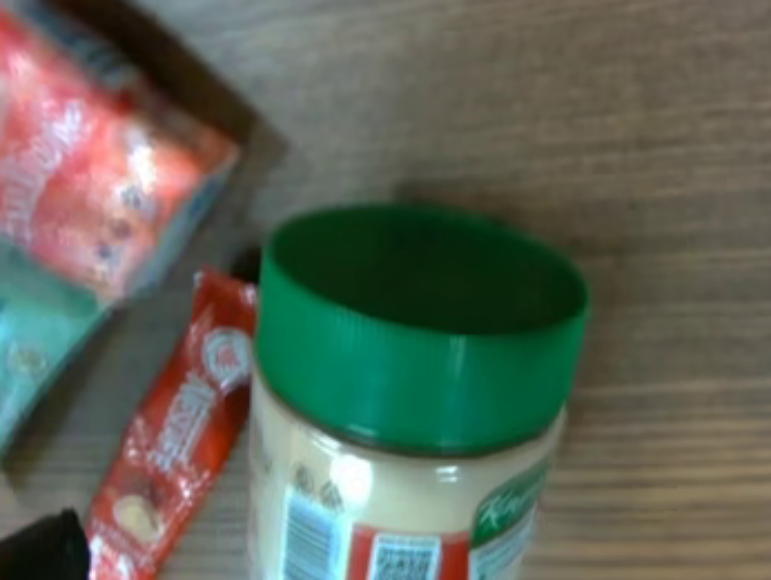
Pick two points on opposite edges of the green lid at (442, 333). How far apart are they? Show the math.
Actual size: about 6.0 cm
Edge pixels: (258, 307), (578, 352)
Size in the image = sqrt((578 - 258)^2 + (352 - 307)^2) = 323 px
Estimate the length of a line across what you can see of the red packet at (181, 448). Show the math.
Actual size: about 3.0 cm
Edge pixels: (130, 426), (222, 467)
Size in the image = sqrt((222 - 130)^2 + (467 - 426)^2) = 101 px
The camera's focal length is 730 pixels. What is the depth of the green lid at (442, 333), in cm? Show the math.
Distance from the camera = focal length * actual size / size in the image = 730 * 6.0 / 323 = 13.6 cm
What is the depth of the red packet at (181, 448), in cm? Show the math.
Distance from the camera = focal length * actual size / size in the image = 730 * 3.0 / 101 = 21.7 cm
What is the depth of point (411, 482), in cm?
12.8
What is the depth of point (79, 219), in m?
0.170
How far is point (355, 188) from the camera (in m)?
0.181
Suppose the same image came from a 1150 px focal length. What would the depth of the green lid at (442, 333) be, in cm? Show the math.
Distance from the camera = focal length * actual size / size in the image = 1150 * 6.0 / 323 = 21.4 cm
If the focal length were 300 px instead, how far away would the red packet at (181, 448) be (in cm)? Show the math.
Distance from the camera = focal length * actual size / size in the image = 300 * 3.0 / 101 = 8.9 cm
